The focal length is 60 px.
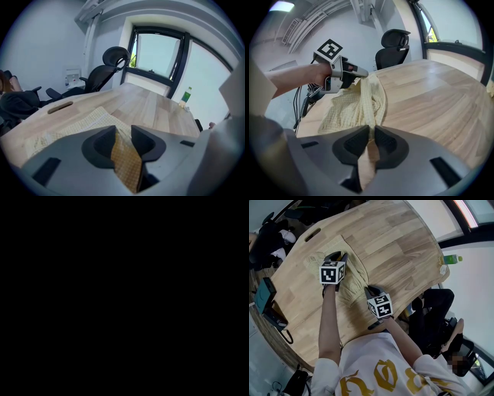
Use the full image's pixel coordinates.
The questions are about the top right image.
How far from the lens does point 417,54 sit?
634 millimetres

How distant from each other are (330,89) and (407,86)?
0.247 m

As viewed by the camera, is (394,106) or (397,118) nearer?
(397,118)

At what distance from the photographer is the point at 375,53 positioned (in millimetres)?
1467

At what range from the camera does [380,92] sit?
17.8 cm

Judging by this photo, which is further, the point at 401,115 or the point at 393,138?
the point at 401,115

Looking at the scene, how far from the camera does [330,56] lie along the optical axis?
0.359 ft

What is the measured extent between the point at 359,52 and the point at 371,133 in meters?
1.933

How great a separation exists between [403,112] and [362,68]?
0.627 feet

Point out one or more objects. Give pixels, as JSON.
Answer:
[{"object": "pants", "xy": [352, 107]}]

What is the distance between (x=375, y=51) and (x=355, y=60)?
0.648m

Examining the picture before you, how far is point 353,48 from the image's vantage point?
4.352 ft

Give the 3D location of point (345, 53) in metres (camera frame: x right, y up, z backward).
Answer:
(-0.764, 1.294, -1.395)

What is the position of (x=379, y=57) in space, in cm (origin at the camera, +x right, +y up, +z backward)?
(6.3, 32.4, -42.1)

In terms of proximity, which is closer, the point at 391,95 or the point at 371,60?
the point at 391,95

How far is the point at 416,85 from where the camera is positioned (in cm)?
16.6

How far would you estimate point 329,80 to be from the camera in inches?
5.75

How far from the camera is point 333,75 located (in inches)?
5.49
